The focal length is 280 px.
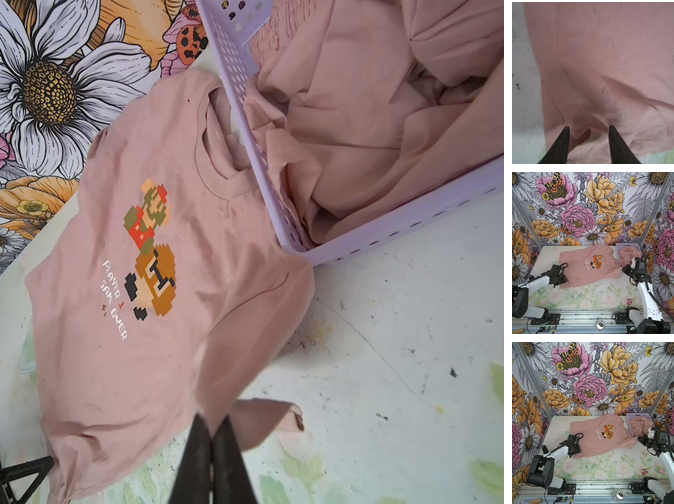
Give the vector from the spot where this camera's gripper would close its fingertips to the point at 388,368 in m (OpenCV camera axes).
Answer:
(0.122, 0.033, 0.151)

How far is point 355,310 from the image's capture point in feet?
0.858

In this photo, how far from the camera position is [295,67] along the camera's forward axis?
0.271 metres

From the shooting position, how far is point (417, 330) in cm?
23.8

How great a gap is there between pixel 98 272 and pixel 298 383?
35.4 cm

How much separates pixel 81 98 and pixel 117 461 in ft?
1.718

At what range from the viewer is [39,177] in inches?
20.92

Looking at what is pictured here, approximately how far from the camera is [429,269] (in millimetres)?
244

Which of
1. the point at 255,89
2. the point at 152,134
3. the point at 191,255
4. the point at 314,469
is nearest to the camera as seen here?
the point at 314,469

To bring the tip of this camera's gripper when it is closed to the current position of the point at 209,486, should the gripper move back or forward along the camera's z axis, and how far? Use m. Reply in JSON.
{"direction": "back", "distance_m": 0.028}

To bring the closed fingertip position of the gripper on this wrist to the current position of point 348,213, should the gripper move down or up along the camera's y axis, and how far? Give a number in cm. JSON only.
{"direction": "up", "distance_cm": 8.2}

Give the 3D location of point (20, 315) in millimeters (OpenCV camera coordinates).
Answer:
(-571, 147, 612)

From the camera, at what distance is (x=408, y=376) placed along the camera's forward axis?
235 mm

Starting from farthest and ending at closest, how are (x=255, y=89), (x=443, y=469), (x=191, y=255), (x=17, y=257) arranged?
(x=17, y=257) > (x=191, y=255) > (x=255, y=89) > (x=443, y=469)

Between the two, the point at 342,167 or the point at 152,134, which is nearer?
the point at 342,167

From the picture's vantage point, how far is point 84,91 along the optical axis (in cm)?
43.3

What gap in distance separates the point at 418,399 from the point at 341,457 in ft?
0.253

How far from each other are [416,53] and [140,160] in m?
0.347

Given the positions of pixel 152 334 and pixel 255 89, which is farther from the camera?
pixel 152 334

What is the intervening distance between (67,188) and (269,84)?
51.5 cm

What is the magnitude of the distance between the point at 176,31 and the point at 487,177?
0.437 meters

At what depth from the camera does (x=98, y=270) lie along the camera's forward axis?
1.440 feet

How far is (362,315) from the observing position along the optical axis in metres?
0.258

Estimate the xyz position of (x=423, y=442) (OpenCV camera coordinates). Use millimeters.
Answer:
(124, 131, 222)

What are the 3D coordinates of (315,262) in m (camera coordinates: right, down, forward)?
(0.041, 0.007, 0.202)

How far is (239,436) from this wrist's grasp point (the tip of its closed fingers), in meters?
0.022
